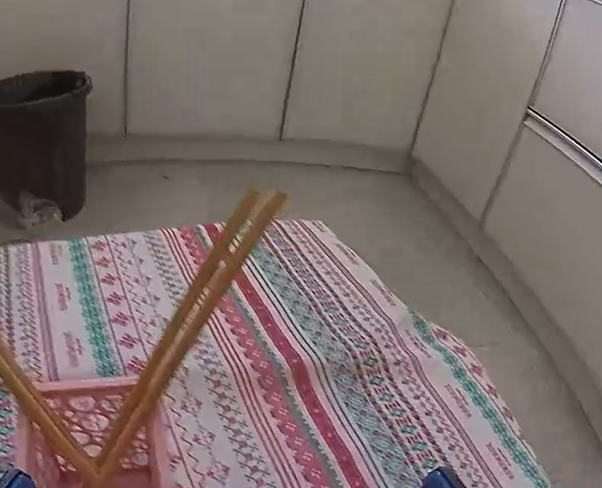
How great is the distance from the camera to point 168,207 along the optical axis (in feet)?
3.43

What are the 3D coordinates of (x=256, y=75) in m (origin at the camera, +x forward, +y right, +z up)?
(1.127, -0.097, 0.427)

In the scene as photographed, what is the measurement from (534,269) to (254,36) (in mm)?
815

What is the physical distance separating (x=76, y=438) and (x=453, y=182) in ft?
3.74

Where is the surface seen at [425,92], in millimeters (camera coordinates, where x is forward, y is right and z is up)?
(1275, 361, 442)

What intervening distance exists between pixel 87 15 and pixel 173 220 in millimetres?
530

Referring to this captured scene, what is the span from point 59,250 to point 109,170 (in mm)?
737

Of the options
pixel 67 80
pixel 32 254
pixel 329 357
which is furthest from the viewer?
pixel 67 80

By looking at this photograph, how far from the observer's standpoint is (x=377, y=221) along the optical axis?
3.873 ft

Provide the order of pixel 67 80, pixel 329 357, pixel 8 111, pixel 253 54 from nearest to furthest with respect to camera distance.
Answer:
pixel 329 357 → pixel 8 111 → pixel 67 80 → pixel 253 54

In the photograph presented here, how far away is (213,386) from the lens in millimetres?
353

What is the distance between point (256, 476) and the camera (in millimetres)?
302

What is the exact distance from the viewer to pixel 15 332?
35.2 cm

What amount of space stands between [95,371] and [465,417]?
32.3cm

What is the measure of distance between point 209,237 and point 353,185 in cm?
85.4

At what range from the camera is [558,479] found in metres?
0.65

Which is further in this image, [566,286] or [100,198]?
[100,198]

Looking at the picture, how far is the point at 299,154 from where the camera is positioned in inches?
51.50

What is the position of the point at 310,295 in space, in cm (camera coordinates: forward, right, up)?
(46.6, 0.9, -5.1)

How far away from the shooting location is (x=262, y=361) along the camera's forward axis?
1.248 ft

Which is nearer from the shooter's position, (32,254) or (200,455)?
(200,455)

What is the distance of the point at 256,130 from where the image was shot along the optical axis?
48.22 inches
